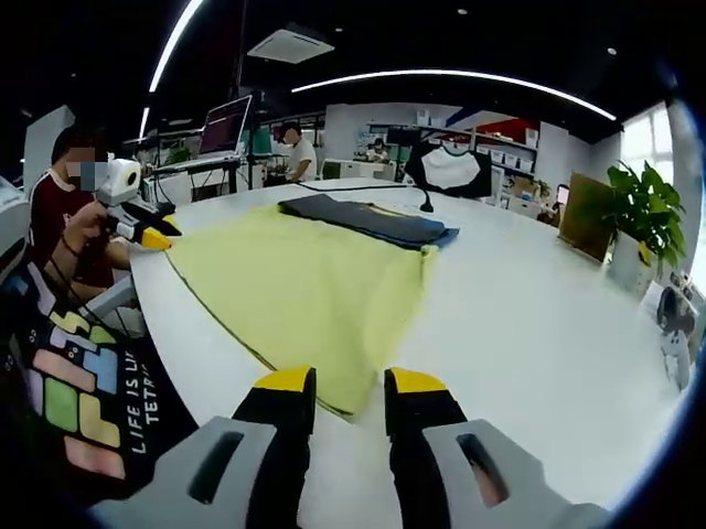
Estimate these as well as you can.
### Distance from camera to pixel (417, 123) minus distance to pixel (293, 137): what is it?
2.45 metres

### i need the depth for pixel (287, 183)
2.36 metres

### distance camera pixel (464, 110)
4.05 metres

### Give me the depth of pixel (324, 198).
0.52 metres

### I need to know: is pixel (204, 302) nearer the camera than pixel (469, 369) is? Return a boolean.
false

